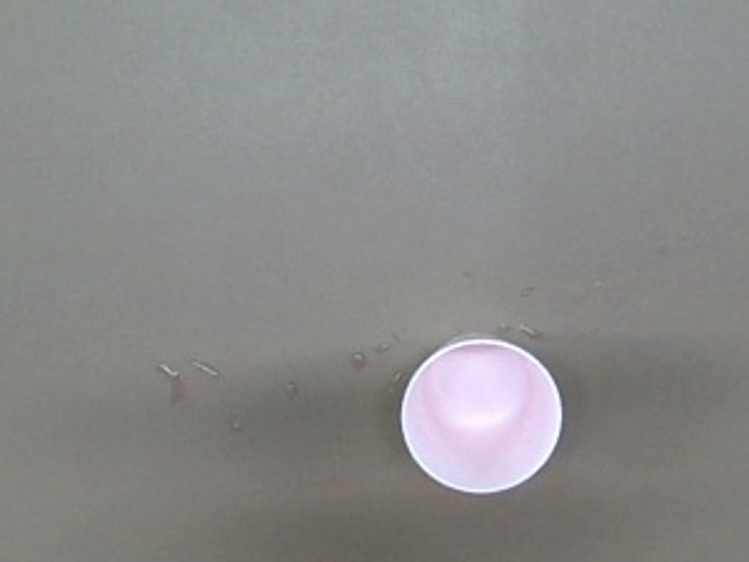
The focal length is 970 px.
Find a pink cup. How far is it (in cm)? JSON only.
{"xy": [485, 410], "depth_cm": 52.6}
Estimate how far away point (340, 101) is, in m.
0.517
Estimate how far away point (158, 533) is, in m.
0.561
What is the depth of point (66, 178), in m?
0.525
